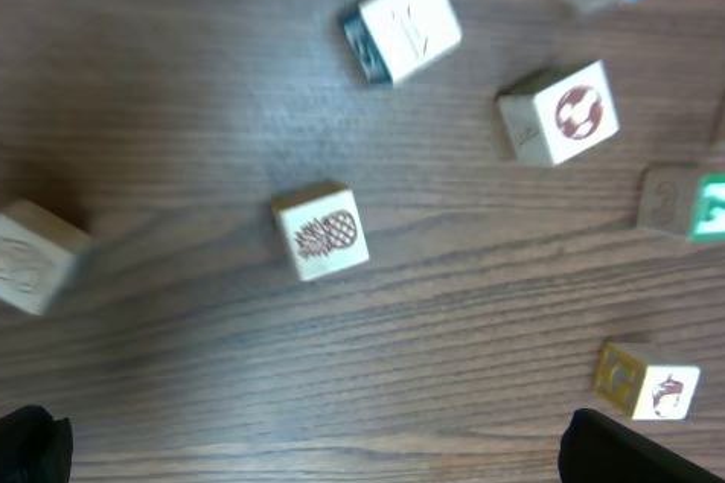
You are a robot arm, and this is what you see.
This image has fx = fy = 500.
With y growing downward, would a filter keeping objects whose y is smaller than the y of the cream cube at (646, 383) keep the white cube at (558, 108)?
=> yes
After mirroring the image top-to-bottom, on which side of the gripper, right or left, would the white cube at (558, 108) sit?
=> right
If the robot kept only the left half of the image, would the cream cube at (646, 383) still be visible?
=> no
